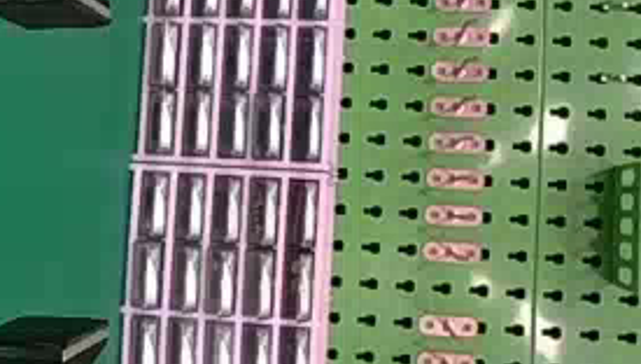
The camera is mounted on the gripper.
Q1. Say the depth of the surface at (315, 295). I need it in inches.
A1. 21.7 in

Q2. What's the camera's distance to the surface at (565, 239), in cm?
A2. 67.1 cm

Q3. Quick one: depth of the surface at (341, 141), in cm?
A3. 71.9 cm

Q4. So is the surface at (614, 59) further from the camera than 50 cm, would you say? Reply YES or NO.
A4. YES

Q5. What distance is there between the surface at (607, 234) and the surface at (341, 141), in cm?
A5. 38.0 cm

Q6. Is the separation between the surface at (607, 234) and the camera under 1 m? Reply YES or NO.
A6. YES

